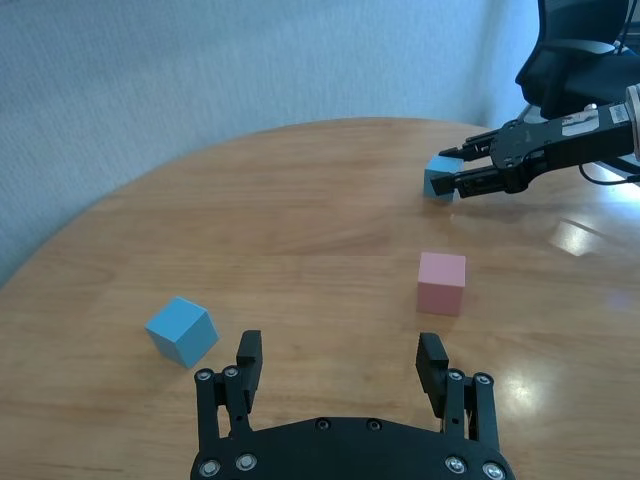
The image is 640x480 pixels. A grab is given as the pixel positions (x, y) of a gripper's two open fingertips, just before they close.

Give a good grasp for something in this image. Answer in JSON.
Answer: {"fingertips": [[152, 370], [217, 314]]}

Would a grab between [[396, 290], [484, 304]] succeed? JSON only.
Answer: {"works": true}

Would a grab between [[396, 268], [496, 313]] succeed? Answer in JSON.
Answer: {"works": true}

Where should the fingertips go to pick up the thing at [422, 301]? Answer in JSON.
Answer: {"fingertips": [[402, 287], [477, 297]]}

